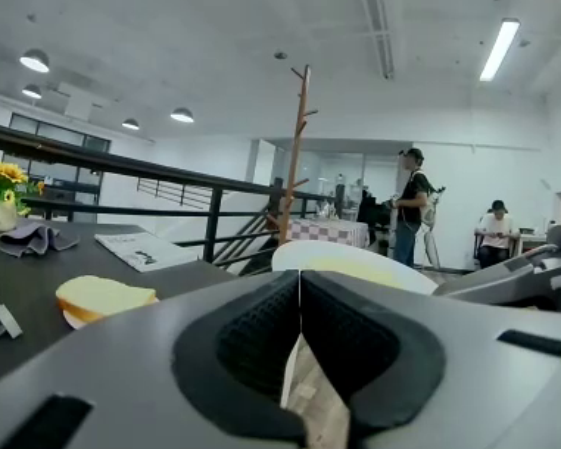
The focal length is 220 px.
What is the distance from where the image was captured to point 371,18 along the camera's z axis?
75.15 inches

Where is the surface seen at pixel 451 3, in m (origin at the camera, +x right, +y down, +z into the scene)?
(2.052, -2.481, 1.347)

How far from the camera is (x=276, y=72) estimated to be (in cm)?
376.5

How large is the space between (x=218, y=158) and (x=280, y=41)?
290.1cm

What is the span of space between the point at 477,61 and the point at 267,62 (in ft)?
12.30

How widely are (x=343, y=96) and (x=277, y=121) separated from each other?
1.40 m

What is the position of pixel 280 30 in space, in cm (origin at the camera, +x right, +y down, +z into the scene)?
(-5.0, -291.8, 256.1)

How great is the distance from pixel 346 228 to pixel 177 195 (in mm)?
5125

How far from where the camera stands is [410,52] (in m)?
2.50

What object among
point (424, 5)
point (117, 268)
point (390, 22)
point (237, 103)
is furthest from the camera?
point (237, 103)

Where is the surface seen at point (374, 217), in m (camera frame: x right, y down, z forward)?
(1.707, -0.085, 3.899)

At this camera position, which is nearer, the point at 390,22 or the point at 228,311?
the point at 228,311

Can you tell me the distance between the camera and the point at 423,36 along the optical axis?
205.8 centimetres

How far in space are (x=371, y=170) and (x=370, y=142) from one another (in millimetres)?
1081

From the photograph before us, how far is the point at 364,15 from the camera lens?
1986 mm

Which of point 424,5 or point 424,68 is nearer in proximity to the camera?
point 424,5

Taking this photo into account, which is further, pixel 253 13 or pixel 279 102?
pixel 279 102

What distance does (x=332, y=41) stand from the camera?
8.729 feet

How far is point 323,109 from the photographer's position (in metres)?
3.75

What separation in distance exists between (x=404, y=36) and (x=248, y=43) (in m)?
2.58

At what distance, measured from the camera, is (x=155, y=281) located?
462mm

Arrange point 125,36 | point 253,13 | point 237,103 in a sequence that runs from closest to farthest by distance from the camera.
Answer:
point 253,13 < point 125,36 < point 237,103

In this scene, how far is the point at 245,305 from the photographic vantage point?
8.3 cm
